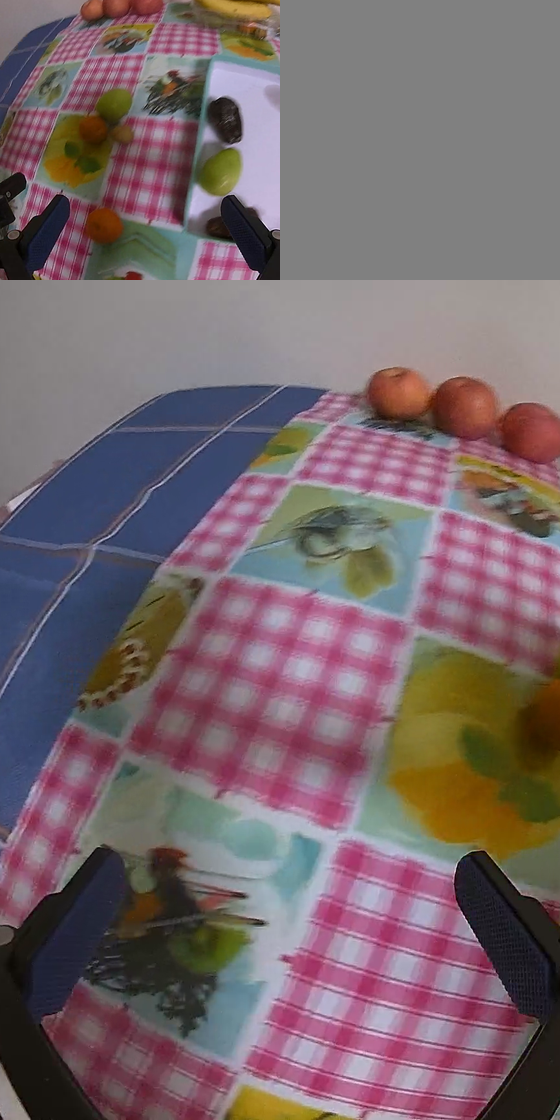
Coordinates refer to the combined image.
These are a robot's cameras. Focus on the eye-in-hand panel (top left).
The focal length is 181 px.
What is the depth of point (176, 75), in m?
0.252
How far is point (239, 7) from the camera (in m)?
0.217
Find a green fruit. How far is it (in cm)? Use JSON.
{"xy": [114, 104], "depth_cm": 21.6}
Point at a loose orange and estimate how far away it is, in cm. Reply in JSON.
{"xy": [104, 224], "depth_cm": 16.1}
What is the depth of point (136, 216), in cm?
18.7
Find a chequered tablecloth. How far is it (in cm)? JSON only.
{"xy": [154, 149], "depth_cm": 21.5}
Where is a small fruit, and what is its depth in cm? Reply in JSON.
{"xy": [122, 134], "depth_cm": 20.9}
